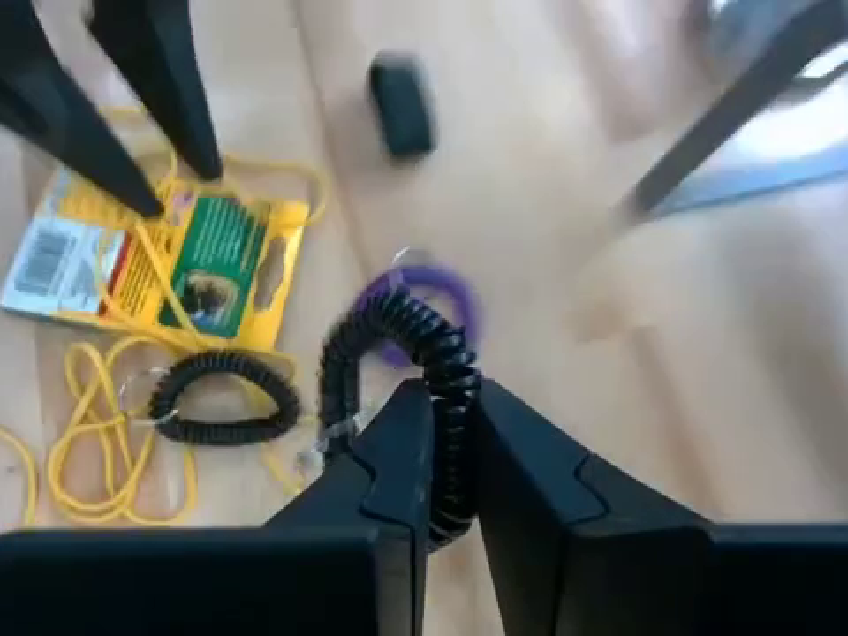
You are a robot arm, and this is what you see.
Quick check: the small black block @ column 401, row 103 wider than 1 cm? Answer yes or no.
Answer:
yes
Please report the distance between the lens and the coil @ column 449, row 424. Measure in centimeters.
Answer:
9.6 cm
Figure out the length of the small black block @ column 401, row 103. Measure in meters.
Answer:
0.052 m
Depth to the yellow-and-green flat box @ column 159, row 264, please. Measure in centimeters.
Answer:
23.9 cm
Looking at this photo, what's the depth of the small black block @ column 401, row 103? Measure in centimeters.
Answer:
26.2 cm
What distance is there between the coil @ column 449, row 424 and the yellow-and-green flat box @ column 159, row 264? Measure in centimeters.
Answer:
18.5 cm
